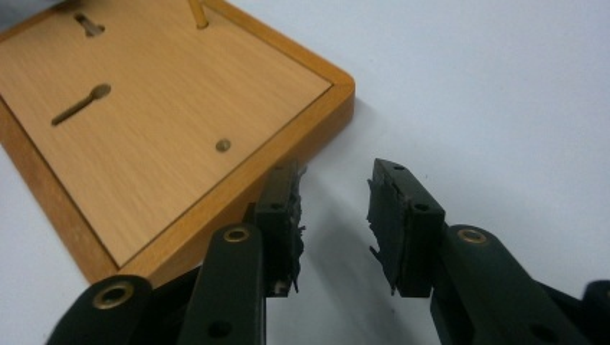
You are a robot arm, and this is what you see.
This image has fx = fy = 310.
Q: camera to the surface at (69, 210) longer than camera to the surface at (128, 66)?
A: No
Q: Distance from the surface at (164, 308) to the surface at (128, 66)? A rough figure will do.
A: 13 centimeters
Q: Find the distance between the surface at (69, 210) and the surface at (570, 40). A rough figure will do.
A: 24 centimeters
